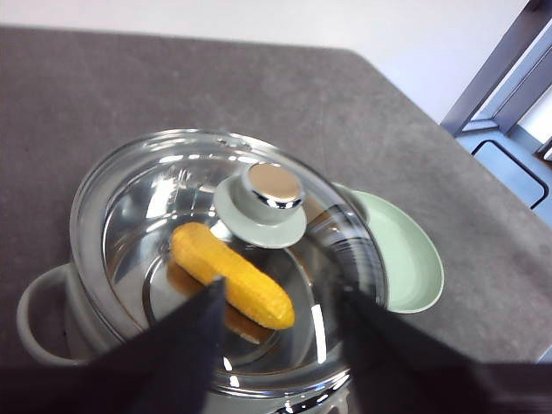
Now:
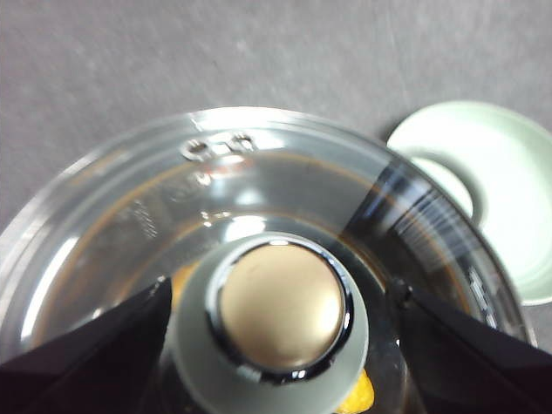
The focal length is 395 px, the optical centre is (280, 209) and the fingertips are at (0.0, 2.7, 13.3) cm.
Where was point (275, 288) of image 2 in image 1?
[273, 174]
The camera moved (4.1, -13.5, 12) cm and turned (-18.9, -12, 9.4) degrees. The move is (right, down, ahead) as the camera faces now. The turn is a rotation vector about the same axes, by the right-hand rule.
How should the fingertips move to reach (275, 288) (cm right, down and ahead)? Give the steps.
In image 1: (273, 174)
Lens distortion: small
With the camera's turn undone = (273, 174) rotated by (18.9, 12, -9.4) degrees = (342, 26)
Shift in y = 26 - 288 = -262 px
Pixels from centre = 26 - 209 = -183 px
Depth = (focal length * move down - pixels from centre * move ahead) / shift = (395 * (-13.5) - (-183) * 12) / (-262) = (-5332.5 - (-2196)) / (-262) = -3136.5 / (-262) = 12.0 cm
Right of the camera = (x - centre x) * depth / focal length = (275 - 280) * 12.0 / 395 = -0.2 cm
Down from the camera = (y - centre y) * depth / focal length = (288 - 209) * 12.0 / 395 = 2.4 cm
Offset = (right, down, depth) - fingertips = (-0.2, 2.4, 12.0) - (0.0, 2.7, 13.3) = (-0.2, -0.3, -1.3) cm
Between the fingers? yes
